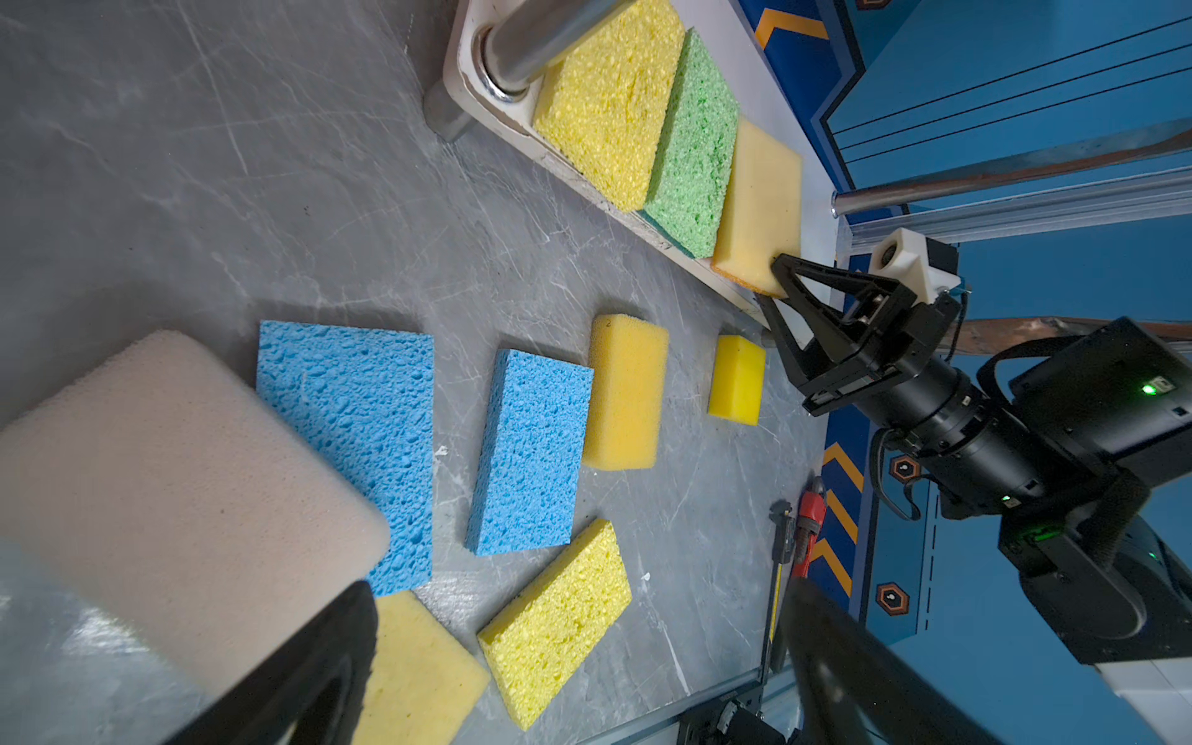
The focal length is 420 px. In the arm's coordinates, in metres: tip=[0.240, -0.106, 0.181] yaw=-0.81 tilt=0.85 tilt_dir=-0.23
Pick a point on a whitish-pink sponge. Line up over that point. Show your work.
Whitish-pink sponge: at (162, 483)
Spot straight below the gripper: (367, 471)
Error right in the image ≈ -0.068 m
Error up in the image ≈ 0.012 m, after correcting for the viewing angle (in raw pixels, the point is below the landing spot)
Image right, in the arm's axes = (cos(yaw), sin(yaw)) = (cos(-0.81), sin(-0.81)) = (0.689, -0.724)
Image up, in the arm's axes = (-sin(yaw), cos(yaw)) = (0.724, 0.689)
Move = error right × image right + error up × image up = -0.068 × (0.689, -0.724) + 0.012 × (0.724, 0.689) = (-0.038, 0.058) m
New position = tip + move = (0.240, -0.106) + (-0.038, 0.058) = (0.202, -0.048) m
Distance to move = √((-0.038)² + 0.058²) = 0.069 m
Already lined up (within 0.02 m)? 0.069 ≥ 0.02, so no
